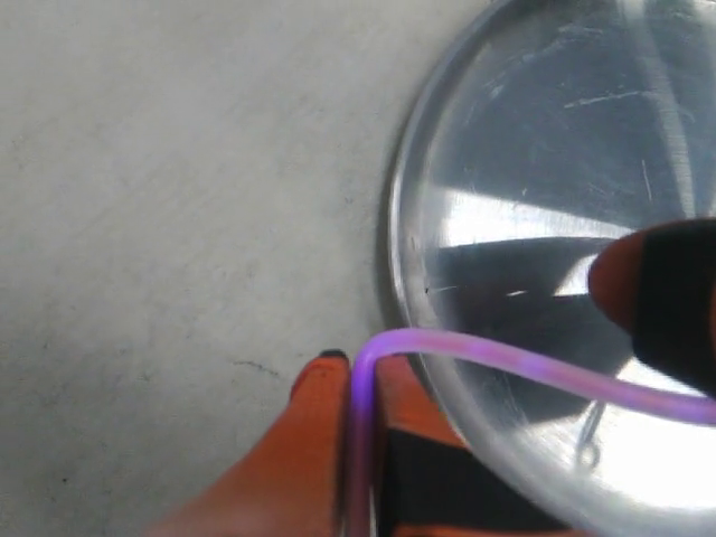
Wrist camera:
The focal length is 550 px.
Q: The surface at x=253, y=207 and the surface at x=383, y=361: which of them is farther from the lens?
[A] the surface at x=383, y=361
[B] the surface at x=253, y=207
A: B
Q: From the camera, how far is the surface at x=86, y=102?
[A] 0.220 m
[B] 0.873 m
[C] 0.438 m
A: A
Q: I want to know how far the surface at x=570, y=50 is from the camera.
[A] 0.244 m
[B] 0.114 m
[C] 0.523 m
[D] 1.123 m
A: A
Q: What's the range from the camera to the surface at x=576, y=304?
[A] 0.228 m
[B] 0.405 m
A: A
